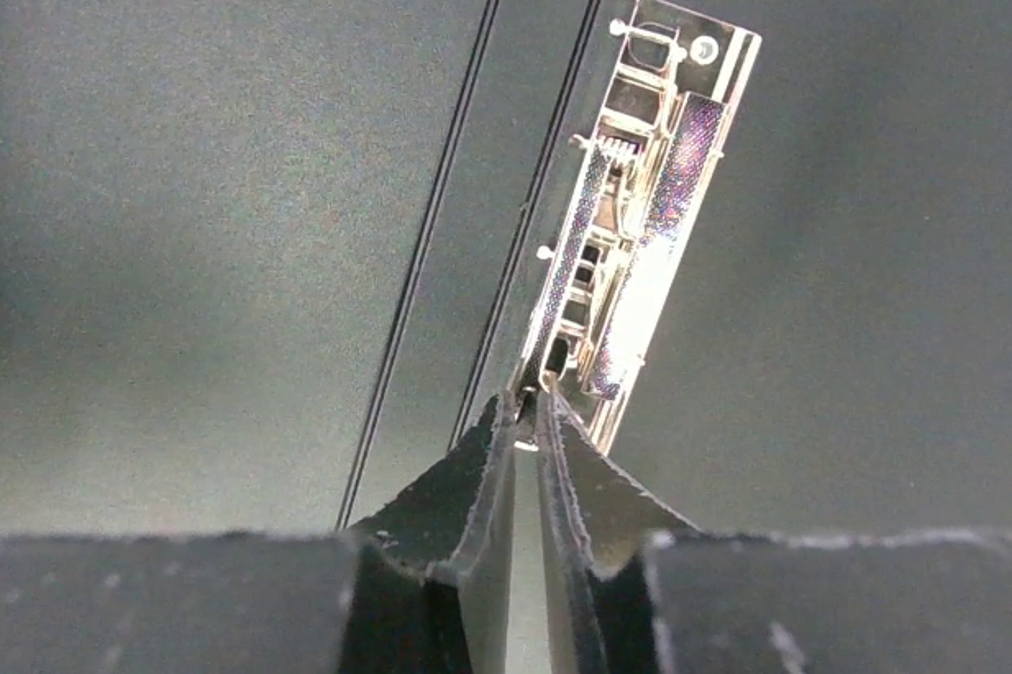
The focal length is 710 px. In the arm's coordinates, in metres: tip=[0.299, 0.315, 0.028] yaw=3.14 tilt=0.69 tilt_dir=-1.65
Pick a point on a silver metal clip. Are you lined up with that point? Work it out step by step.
Silver metal clip: pixel (637, 209)
Where the gripper would land if lowered vertically: (523, 385)
Offset right in the image ≈ 0.025 m
Offset up in the image ≈ 0.041 m
Image right, in the arm's axes = (cos(yaw), sin(yaw)) = (cos(3.14), sin(3.14)) = (-1.000, 0.002)
Image up, in the arm's axes = (-sin(yaw), cos(yaw)) = (-0.002, -1.000)
Move = offset right · image right + offset up · image up = 0.025 · (-1.000, 0.002) + 0.041 · (-0.002, -1.000) = (-0.025, -0.041) m
New position = tip + move = (0.299, 0.315) + (-0.025, -0.041) = (0.274, 0.274) m
Distance to move = √((-0.025)² + (-0.041)²) = 0.048 m
Lined up (within 0.02 m)? 0.048 ≥ 0.02, so no
